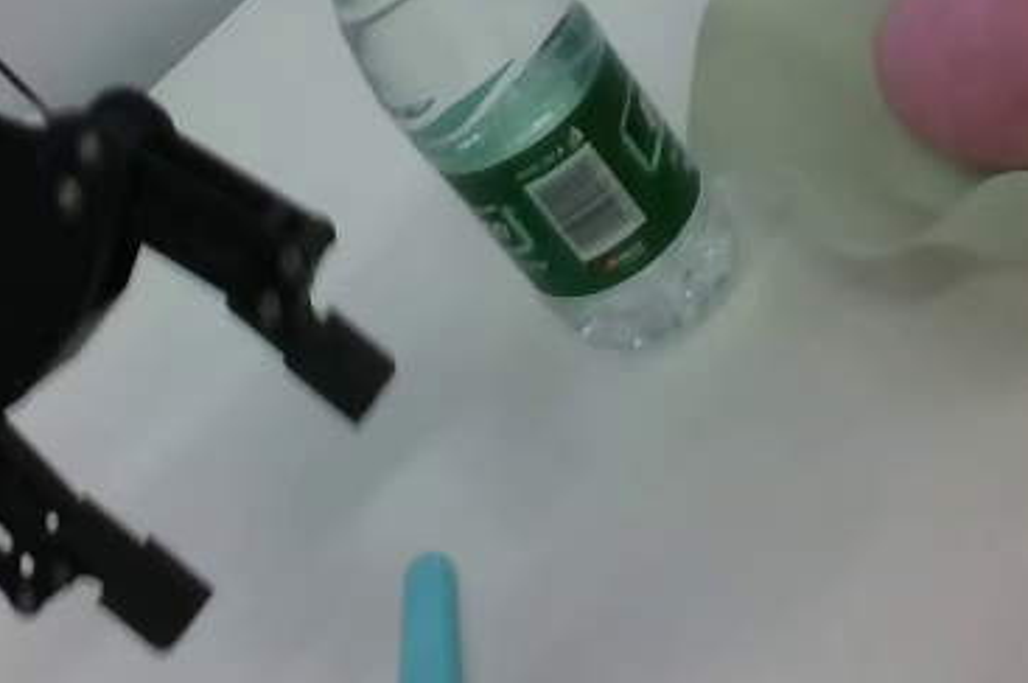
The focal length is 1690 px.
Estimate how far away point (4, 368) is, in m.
0.34
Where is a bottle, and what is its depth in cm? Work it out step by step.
Pixel: (516, 118)
Opposite edges: (403, 133), (580, 4)
Apparent span = √((580 − 403)² + (133 − 4)²) = 219 px
Real span ≈ 5.8 cm
Depth = focal length × real span ÷ apparent span = 1690 × 5.8 ÷ 219 = 44.8 cm
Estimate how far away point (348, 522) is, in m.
0.51
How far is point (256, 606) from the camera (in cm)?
51.1
